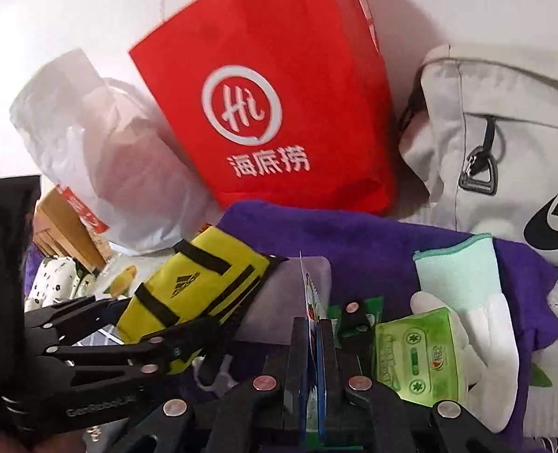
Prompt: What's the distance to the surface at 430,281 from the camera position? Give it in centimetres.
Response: approx. 19.8 cm

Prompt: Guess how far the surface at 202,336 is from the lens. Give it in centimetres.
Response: approx. 15.4 cm

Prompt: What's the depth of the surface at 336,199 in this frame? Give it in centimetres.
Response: approx. 28.5 cm

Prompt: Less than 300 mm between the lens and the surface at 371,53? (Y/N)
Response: Y

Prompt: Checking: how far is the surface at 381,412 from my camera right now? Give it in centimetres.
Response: approx. 5.9 cm

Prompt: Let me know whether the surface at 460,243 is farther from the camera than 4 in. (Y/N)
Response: Y

